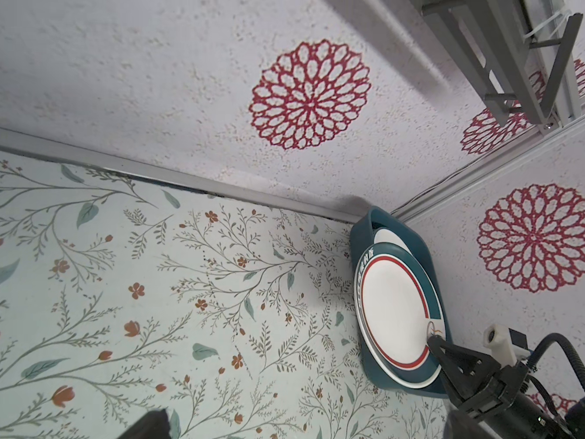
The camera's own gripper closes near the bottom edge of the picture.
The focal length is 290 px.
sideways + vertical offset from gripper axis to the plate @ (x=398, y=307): 13.8 cm to the right; 15.8 cm down.
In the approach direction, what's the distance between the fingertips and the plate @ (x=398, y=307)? Roughly 28.2 cm.
